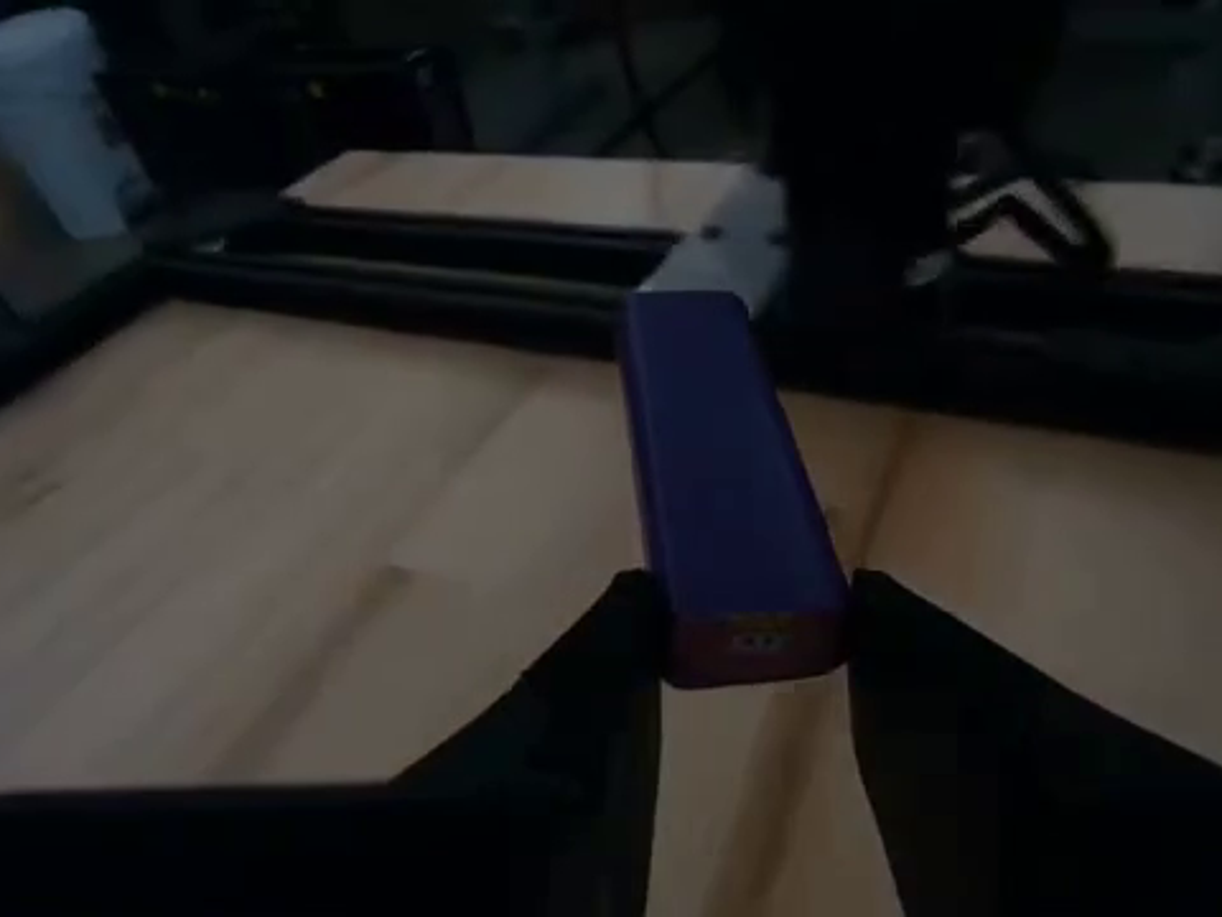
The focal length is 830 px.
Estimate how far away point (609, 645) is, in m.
0.082
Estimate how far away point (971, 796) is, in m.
0.069
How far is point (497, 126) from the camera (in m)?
2.849
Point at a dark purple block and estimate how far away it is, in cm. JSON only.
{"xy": [737, 536], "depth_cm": 10.7}
